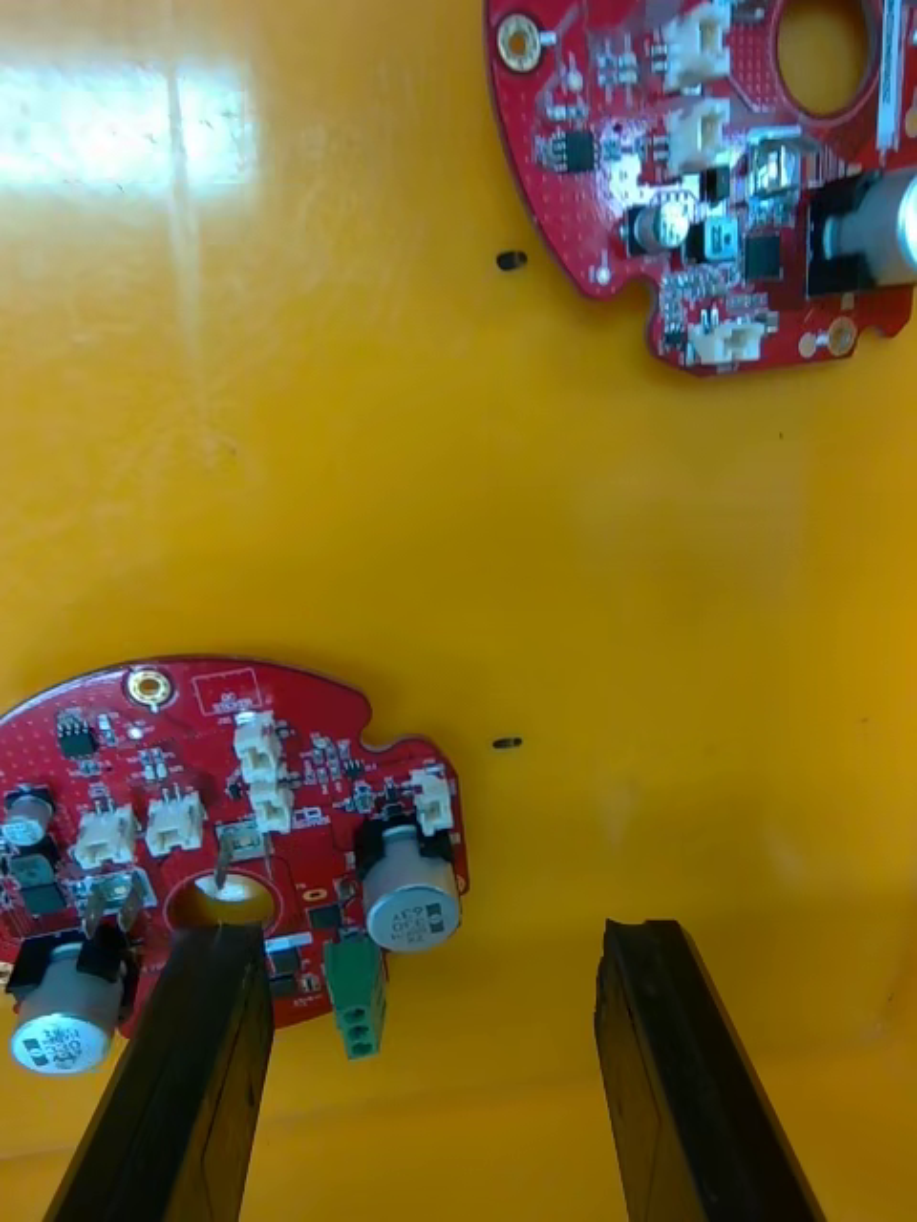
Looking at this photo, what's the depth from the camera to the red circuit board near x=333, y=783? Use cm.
Approximately 13.0 centimetres.
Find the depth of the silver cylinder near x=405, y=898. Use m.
That's 0.122 metres.
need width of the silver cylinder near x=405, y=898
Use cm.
Close to 1.5 centimetres.
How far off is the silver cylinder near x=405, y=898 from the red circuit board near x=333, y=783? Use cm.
~2.3 centimetres
